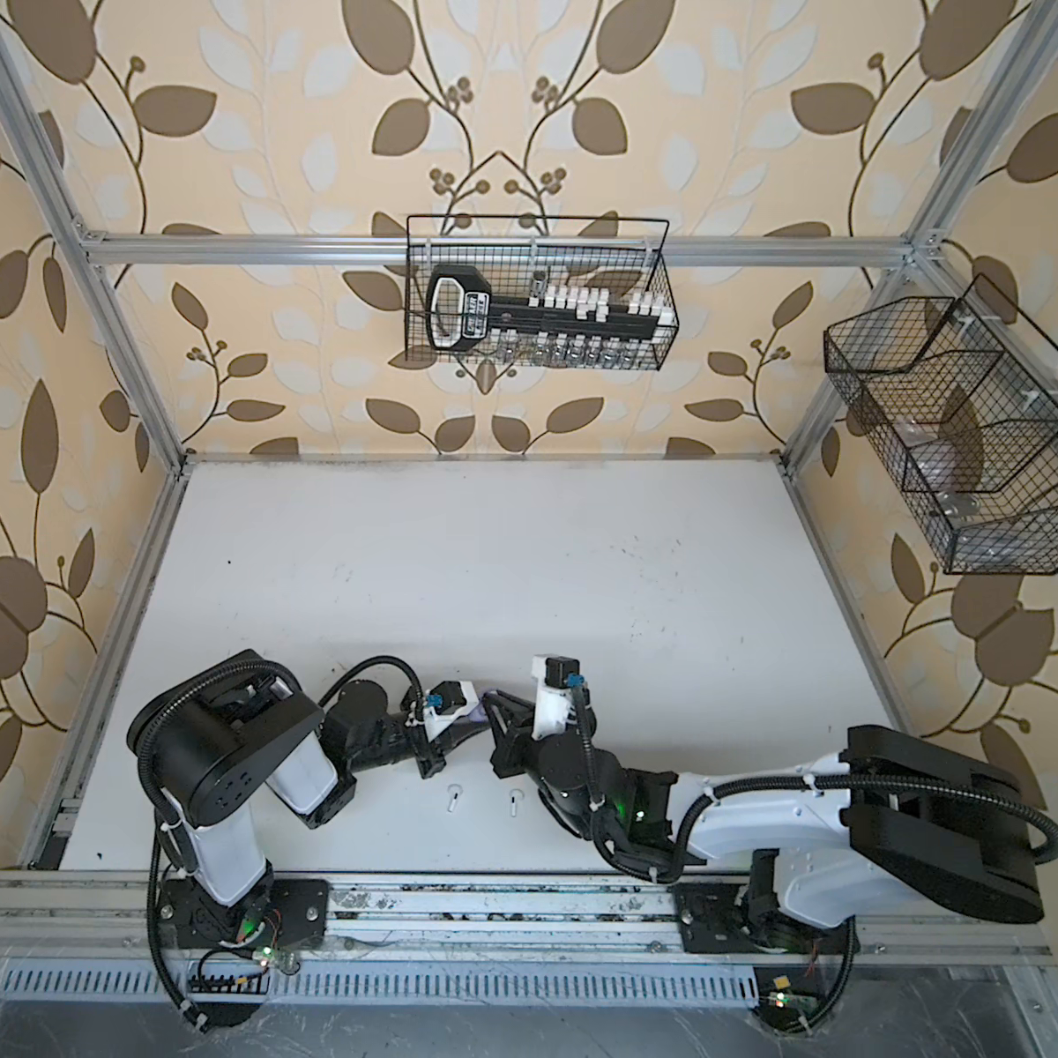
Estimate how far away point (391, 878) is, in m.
0.782
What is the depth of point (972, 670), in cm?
84.8
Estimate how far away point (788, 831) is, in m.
0.504
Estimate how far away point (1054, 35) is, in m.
0.722
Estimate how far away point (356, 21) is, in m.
0.745
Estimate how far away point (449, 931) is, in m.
0.746
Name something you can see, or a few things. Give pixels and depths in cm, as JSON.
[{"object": "black tool with white pieces", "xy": [464, 309], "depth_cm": 84.7}]
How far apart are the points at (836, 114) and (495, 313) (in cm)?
48.4
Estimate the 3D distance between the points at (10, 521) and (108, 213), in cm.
45.7
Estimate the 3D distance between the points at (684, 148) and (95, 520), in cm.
99.3
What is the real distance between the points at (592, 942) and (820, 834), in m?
0.376
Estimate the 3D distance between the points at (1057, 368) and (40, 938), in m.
1.319
